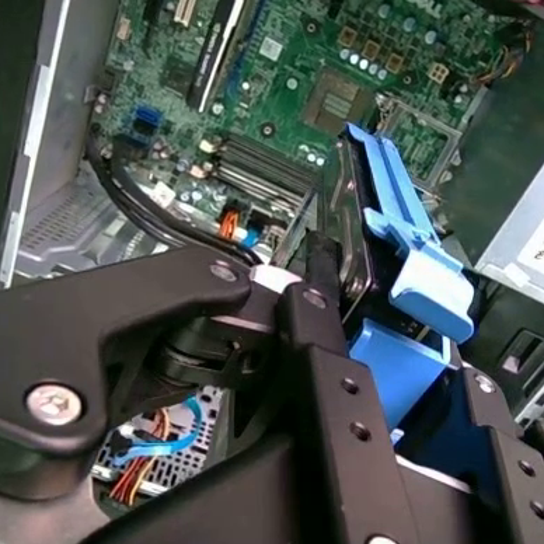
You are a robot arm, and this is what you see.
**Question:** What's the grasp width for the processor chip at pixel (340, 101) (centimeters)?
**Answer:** 4.0cm

